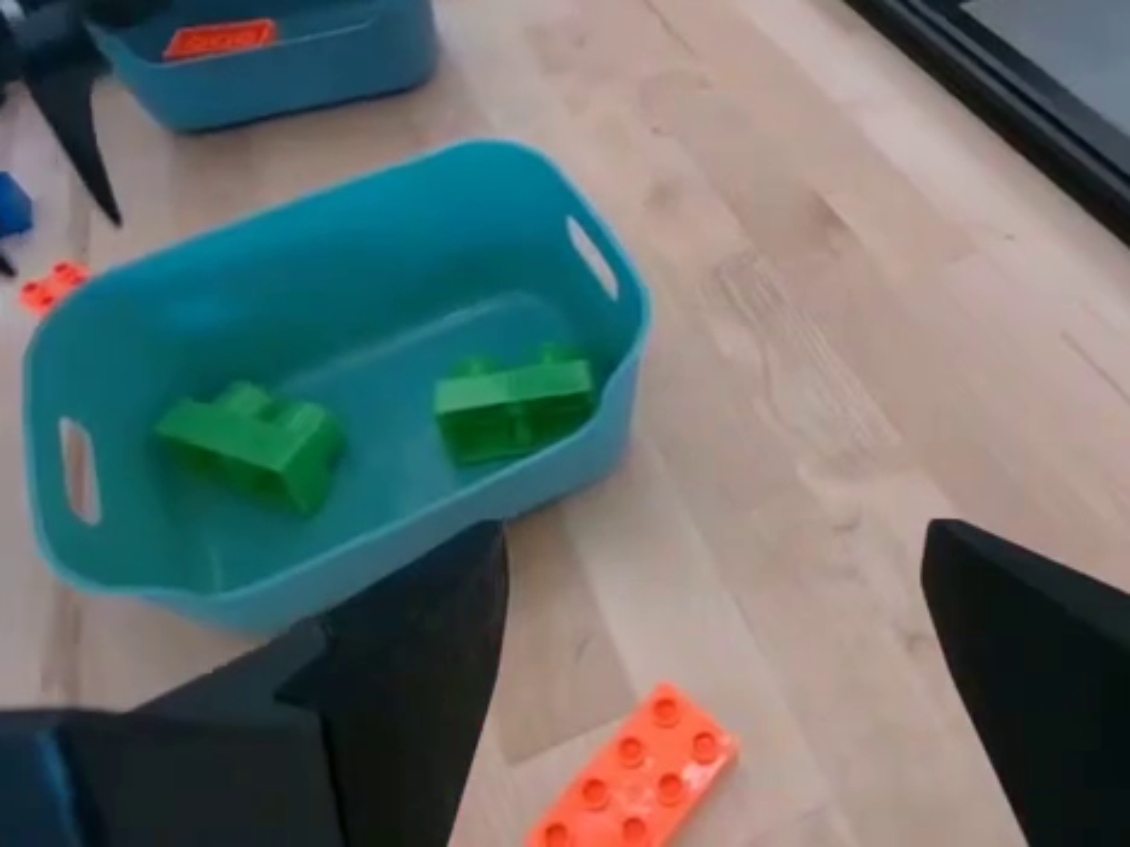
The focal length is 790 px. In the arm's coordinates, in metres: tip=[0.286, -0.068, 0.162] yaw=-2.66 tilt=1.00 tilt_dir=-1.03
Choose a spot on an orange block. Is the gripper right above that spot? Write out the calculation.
Orange block: at (624, 807)
Where the gripper would land: (722, 802)
Offset right in the picture ~ -0.029 m
Offset up in the picture ~ -0.005 m
Picture right, in the arm's axes = (cos(yaw), sin(yaw)) = (cos(-2.66), sin(-2.66)) = (-0.886, -0.463)
Picture up, in the arm's axes = (-sin(yaw), cos(yaw)) = (0.463, -0.886)
Move = offset right * picture right + offset up * picture up = -0.029 * (-0.886, -0.463) + (-0.005) * (0.463, -0.886) = (0.023, 0.018) m
New position = tip + move = (0.286, -0.068) + (0.023, 0.018) = (0.309, -0.050) m
Distance to move = sqrt(0.023**2 + 0.018**2) = 0.029 m
Lined up (within 0.02 m)? 0.029 >= 0.02, so no
